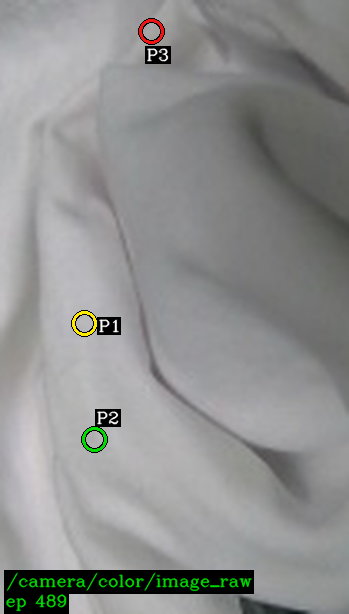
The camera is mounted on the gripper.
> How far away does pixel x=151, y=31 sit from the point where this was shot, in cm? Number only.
9.2
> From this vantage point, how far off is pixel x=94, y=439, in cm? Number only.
9.2
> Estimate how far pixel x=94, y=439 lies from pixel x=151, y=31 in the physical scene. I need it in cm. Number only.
5.3
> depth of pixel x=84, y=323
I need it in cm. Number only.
9.1
